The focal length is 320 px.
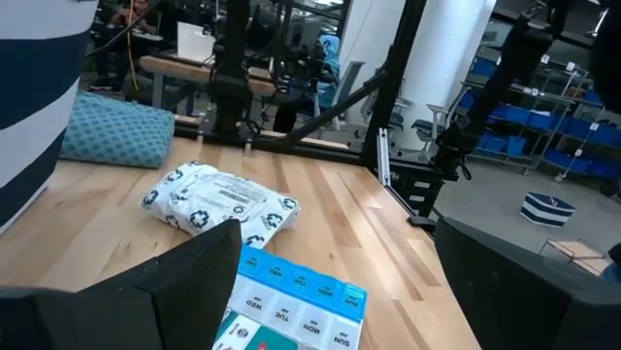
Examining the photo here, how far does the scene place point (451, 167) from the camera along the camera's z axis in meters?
0.894

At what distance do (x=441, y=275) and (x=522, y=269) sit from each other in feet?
1.342

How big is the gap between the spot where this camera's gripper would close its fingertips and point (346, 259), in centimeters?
32.7

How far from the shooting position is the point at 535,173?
5.232 m

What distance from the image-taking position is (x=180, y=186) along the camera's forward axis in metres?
0.415

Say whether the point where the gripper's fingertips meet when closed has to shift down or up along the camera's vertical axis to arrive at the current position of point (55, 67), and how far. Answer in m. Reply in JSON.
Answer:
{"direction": "up", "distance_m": 0.104}

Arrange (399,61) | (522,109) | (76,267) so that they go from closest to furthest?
(76,267), (399,61), (522,109)

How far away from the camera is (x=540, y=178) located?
5.177m

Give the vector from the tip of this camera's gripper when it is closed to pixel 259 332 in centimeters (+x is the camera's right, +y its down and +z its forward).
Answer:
(-4.9, 9.2, 11.8)

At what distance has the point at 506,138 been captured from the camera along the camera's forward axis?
15.864 feet

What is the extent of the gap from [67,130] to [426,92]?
13.628 feet

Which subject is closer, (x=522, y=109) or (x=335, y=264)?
(x=335, y=264)

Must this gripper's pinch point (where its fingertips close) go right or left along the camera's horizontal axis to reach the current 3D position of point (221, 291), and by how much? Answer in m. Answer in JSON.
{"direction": "left", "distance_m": 0.036}

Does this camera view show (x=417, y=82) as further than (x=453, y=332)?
Yes

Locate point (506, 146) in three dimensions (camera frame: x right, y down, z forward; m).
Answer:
(3.046, -0.507, 4.886)

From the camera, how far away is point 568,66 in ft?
13.895

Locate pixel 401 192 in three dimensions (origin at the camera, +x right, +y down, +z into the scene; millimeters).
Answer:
(246, 37, 873)

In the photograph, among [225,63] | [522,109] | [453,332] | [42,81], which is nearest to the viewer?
[42,81]

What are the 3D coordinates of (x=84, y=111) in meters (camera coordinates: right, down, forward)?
(-0.382, -0.113, 0.522)

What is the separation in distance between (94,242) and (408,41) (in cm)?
70.3

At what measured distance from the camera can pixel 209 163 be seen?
0.613 metres

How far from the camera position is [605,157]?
466.5 cm

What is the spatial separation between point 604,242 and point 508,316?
445.9 centimetres

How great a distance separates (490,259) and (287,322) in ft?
0.713

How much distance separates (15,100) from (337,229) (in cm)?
39.1

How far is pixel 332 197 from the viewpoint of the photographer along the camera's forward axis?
602mm

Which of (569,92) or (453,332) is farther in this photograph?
(569,92)
